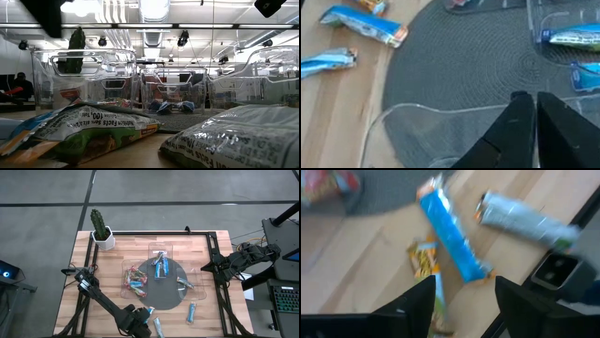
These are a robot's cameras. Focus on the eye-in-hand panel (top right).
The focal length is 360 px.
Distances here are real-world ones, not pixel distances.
straight-line distance the spot at pixel (592, 49) to the spot at pixel (303, 111): 35.8 cm
foreground pick, the spot at pixel (315, 32) vs the spot at pixel (592, 49): the spot at pixel (592, 49)
the spot at pixel (505, 54) camera depth: 45.1 cm
lens-to-spot at pixel (559, 4) distance: 47.3 cm
